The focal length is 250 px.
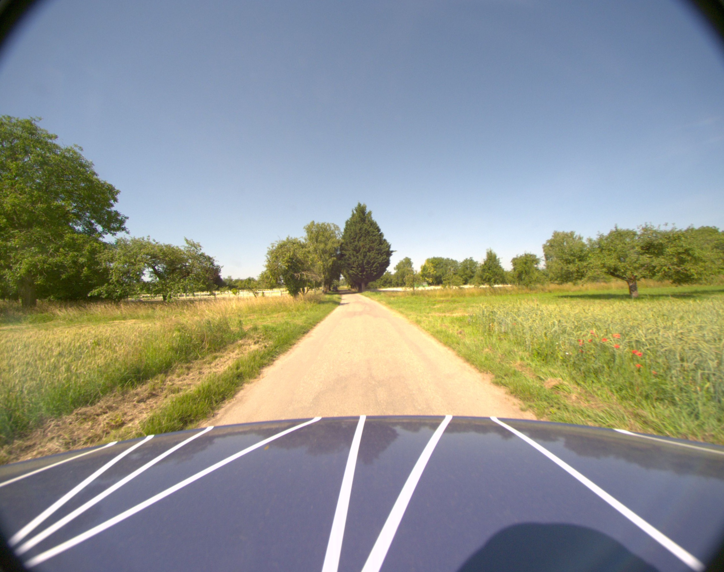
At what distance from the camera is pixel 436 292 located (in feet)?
96.6

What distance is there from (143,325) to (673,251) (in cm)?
3206

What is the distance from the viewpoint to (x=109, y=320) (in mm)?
16426

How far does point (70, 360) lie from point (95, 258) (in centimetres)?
1772

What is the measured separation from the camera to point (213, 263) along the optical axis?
21585 millimetres

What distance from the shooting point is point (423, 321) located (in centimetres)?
997

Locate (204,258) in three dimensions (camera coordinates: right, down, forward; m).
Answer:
(-13.21, -2.53, 21.17)

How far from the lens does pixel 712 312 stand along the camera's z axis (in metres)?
6.57

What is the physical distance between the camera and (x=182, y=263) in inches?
800

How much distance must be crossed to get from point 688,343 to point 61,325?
25151 mm

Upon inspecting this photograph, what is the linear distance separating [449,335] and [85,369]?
7728 millimetres

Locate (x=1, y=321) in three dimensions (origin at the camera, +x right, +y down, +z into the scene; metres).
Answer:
(-22.26, 1.98, 15.64)

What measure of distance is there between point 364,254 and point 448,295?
22.8 metres

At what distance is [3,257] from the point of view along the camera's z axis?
52.1 feet

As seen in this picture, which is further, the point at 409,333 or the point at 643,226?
the point at 643,226

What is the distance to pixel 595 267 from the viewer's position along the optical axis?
16.4 metres

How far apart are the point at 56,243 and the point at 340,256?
135ft

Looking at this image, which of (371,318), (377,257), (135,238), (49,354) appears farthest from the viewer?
(377,257)

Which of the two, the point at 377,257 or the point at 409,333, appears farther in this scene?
the point at 377,257

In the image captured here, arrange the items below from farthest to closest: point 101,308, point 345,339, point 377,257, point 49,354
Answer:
point 377,257
point 101,308
point 345,339
point 49,354

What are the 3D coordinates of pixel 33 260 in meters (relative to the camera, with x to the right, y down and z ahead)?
(-25.09, -2.19, 19.34)

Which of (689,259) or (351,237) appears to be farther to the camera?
(351,237)

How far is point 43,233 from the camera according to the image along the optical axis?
1834 centimetres
